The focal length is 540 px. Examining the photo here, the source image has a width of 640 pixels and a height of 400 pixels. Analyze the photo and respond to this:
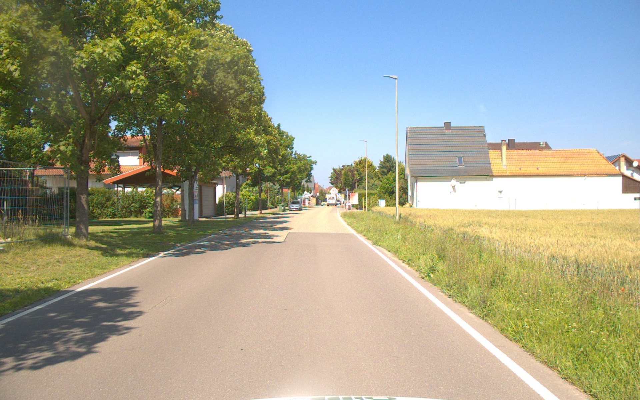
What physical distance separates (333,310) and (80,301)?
4132 mm

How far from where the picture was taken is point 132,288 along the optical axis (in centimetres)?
966

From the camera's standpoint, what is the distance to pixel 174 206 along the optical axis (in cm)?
4396

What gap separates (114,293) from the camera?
9241 millimetres

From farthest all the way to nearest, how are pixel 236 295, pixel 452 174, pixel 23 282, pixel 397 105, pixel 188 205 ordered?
pixel 452 174 → pixel 188 205 → pixel 397 105 → pixel 23 282 → pixel 236 295

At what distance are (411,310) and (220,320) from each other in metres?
2.61

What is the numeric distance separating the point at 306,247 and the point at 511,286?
30.5ft

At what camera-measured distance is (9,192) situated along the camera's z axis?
1564 inches

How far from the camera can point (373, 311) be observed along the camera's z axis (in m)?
7.34

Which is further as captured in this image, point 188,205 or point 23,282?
point 188,205

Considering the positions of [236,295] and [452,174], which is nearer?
[236,295]

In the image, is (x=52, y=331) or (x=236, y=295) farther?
(x=236, y=295)

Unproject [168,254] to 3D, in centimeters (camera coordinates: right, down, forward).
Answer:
(-447, 158, 1534)

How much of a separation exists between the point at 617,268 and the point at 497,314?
2903 millimetres

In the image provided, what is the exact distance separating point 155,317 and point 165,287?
2.51 metres

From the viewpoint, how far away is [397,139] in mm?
30531

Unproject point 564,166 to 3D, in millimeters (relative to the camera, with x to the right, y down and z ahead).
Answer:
(27959, -3413, 62949)

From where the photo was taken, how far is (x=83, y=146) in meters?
15.9

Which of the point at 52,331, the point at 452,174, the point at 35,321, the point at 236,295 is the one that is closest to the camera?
the point at 52,331

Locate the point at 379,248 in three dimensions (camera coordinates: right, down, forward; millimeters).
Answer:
(1685, 1534, 16780)

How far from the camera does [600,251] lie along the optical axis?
10.2 m

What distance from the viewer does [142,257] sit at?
14795mm

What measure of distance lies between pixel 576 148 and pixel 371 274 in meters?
61.1
